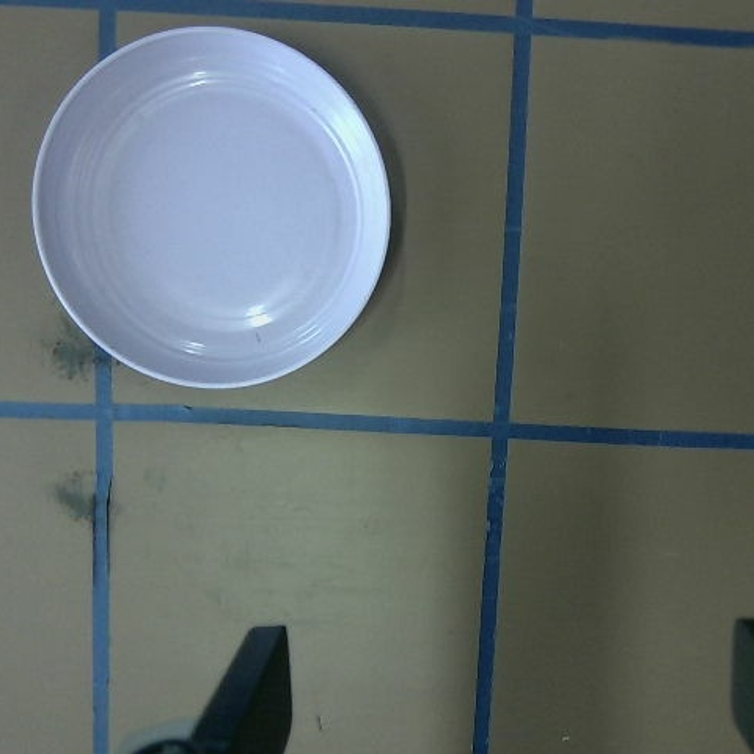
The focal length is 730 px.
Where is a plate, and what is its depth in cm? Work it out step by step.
Location: (212, 187)
Edge pixels: (32, 207), (388, 207)
Span in the image = 388 − 32 = 356 px
True span ≈ 19.7 cm
Depth = focal length × true span ÷ span in the image = 730 × 19.7 ÷ 356 = 40.4 cm
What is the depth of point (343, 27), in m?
0.42
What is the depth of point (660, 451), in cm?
44.3
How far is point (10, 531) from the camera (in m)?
0.44
